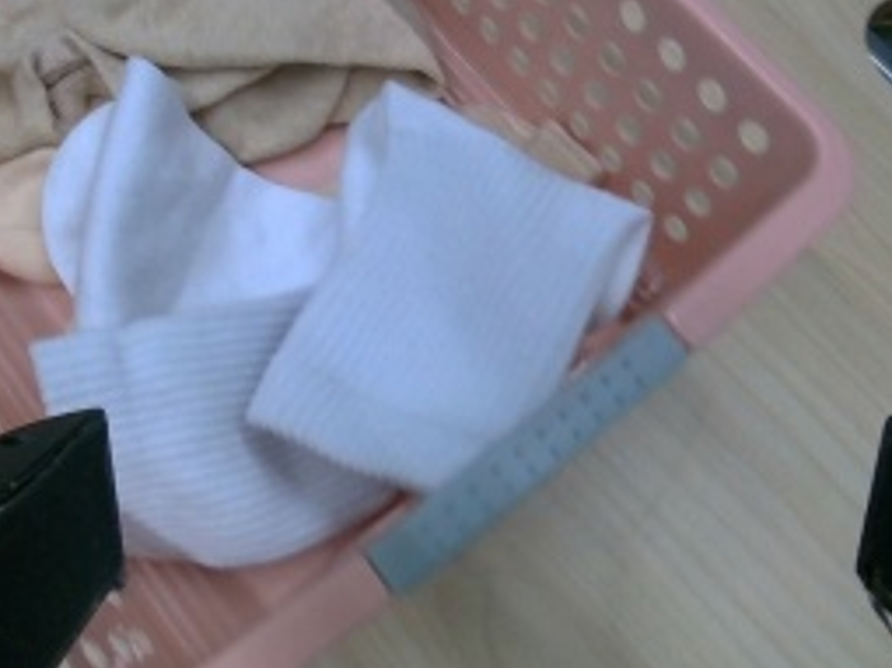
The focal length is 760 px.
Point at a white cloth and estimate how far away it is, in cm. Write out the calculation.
Location: (494, 250)
Edges: (366, 469), (515, 153)
Apparent span = sqrt((515 - 366)^2 + (469 - 153)^2) = 349 px
True span: about 9.4 cm
Depth = focal length * true span / apparent span = 760 * 9.4 / 349 = 20.5 cm
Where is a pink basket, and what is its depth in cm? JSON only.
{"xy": [596, 47], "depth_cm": 21.4}
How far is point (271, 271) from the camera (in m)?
0.237
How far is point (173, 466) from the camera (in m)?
0.191
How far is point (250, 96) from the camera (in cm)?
24.5
